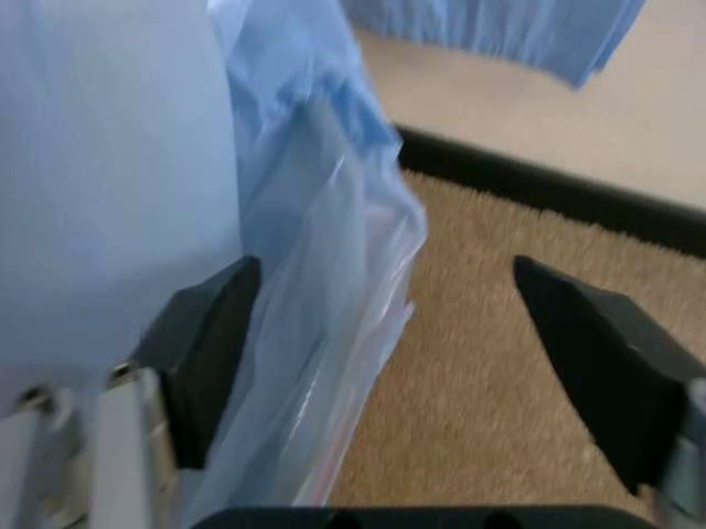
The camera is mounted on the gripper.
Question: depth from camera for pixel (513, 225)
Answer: about 44.4 centimeters

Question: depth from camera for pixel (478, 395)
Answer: about 36.5 centimeters

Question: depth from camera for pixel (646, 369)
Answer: about 7.7 centimeters

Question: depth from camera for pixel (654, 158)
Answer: about 36.4 centimeters

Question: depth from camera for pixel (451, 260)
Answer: about 42.8 centimeters

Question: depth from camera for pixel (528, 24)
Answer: about 27.0 centimeters

